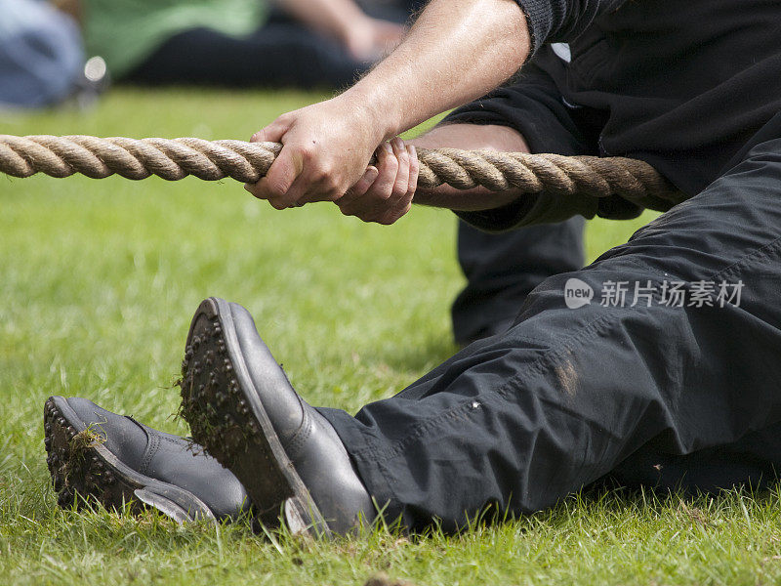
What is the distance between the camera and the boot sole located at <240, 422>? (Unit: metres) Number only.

1.520

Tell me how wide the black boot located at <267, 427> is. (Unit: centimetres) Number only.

10.7

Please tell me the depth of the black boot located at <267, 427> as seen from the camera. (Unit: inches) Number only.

59.6

